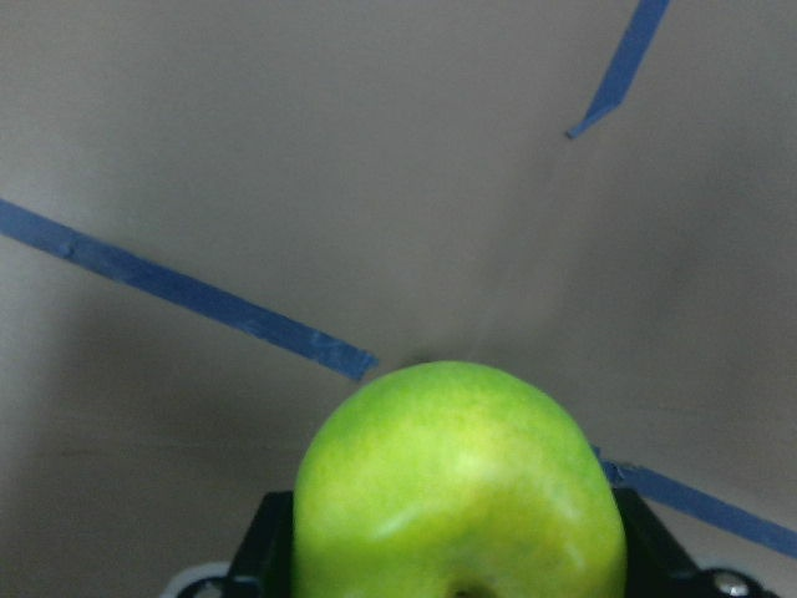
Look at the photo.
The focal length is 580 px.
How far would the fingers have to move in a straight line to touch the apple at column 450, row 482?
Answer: 4.8 cm
